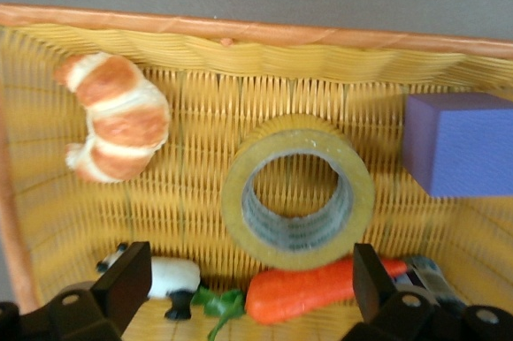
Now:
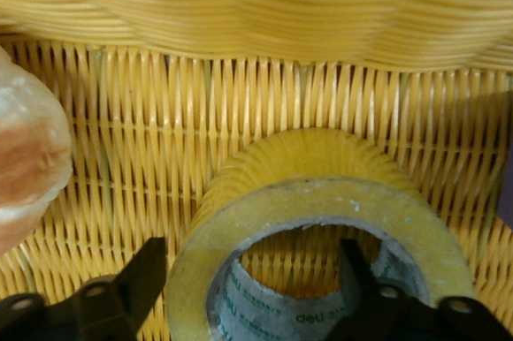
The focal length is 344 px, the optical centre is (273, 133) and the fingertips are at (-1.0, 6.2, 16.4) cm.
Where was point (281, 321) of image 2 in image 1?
[279, 226]
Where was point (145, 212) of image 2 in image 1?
[201, 164]
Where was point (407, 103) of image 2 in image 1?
[347, 100]
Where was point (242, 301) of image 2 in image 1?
[257, 212]
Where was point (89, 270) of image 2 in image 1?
[165, 201]
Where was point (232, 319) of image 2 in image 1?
[252, 216]
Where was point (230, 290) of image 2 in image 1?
[251, 203]
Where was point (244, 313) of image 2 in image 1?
[258, 217]
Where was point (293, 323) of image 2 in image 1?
[286, 228]
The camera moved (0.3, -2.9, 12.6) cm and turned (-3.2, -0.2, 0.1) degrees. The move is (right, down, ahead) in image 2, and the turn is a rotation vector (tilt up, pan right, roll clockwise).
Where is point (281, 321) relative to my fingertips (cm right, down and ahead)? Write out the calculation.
In image 1: (279, 226)
Lens distortion: small
Without the rotation = (279, 226) rotated by (3.2, 0.2, -0.1) degrees = (280, 206)
Disparity in y = 206 - 321 = -115 px
Pixels from centre = 206 - 133 = 73 px
Depth = (focal length * move down - pixels from centre * move ahead) / disparity = (344 * (-2.9) - 73 * 12.6) / (-115) = (-997.6 - 919.8) / (-115) = -1917.4 / (-115) = 16.7 cm
Right of the camera = (x - centre x) * depth / focal length = (281 - 273) * 16.7 / 344 = 0.4 cm
Down from the camera = (y - centre y) * depth / focal length = (321 - 133) * 16.7 / 344 = 9.1 cm
From the fingertips = (right, down, depth) - fingertips = (0.4, 9.1, 16.7) - (-1.0, 6.2, 16.4) = (1.4, 2.9, 0.3) cm
Is that point where the fingertips would close? no
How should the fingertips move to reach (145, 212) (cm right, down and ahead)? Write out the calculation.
In image 1: (201, 164)
Lens distortion: small
Without the rotation = (201, 164) rotated by (3.2, 0.2, -0.1) degrees = (203, 145)
Disparity in y = 145 - 212 = -67 px
Pixels from centre = 145 - 133 = 12 px
Depth = (focal length * move down - pixels from centre * move ahead) / disparity = (344 * (-2.9) - 12 * 12.6) / (-67) = (-997.6 - 151.2) / (-67) = -1148.8 / (-67) = 17.1 cm
Right of the camera = (x - centre x) * depth / focal length = (145 - 273) * 17.1 / 344 = -6.4 cm
Down from the camera = (y - centre y) * depth / focal length = (212 - 133) * 17.1 / 344 = 3.9 cm
From the fingertips = (right, down, depth) - fingertips = (-6.4, 3.9, 17.1) - (-1.0, 6.2, 16.4) = (-5.4, -2.3, 0.7) cm
Is that point where the fingertips would close? no
